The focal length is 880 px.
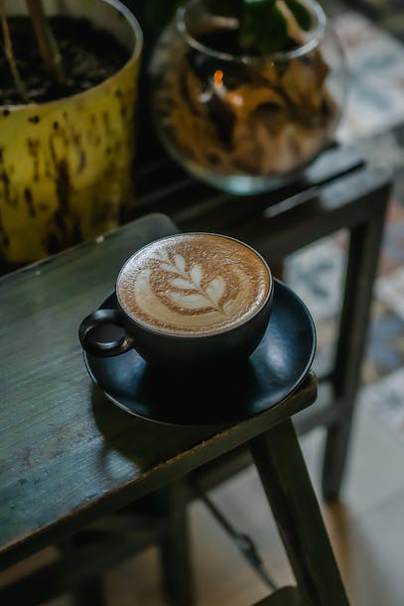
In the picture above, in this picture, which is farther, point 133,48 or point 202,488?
point 202,488

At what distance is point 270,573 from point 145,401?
2.77ft

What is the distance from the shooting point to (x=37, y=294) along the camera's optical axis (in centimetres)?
69

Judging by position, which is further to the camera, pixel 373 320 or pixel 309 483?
pixel 373 320

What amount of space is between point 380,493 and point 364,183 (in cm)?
64

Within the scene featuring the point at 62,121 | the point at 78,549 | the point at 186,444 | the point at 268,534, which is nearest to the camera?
the point at 186,444

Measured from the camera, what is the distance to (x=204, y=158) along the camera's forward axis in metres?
0.92

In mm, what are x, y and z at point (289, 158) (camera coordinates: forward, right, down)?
(915, 91, -152)

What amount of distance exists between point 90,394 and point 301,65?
1.44ft

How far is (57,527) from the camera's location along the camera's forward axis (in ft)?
1.80

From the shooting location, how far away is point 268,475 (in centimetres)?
68

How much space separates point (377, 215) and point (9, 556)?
2.14 ft

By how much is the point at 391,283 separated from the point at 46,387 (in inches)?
50.5

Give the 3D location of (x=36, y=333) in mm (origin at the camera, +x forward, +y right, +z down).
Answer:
(663, -125, 23)

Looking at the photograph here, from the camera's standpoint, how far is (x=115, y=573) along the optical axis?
4.54ft

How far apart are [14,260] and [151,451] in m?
0.33

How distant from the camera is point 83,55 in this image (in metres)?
0.84

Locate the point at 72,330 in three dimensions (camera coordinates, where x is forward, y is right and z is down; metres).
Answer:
(0.66, -0.10, 0.02)

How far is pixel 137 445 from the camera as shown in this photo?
1.92ft

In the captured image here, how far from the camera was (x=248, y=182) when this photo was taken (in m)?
0.94

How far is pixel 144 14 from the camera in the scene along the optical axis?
3.60 feet

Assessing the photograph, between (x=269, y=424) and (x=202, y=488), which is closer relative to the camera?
(x=269, y=424)

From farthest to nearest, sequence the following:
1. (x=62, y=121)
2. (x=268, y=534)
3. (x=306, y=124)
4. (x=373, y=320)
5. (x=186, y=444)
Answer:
(x=373, y=320) > (x=268, y=534) > (x=306, y=124) > (x=62, y=121) > (x=186, y=444)
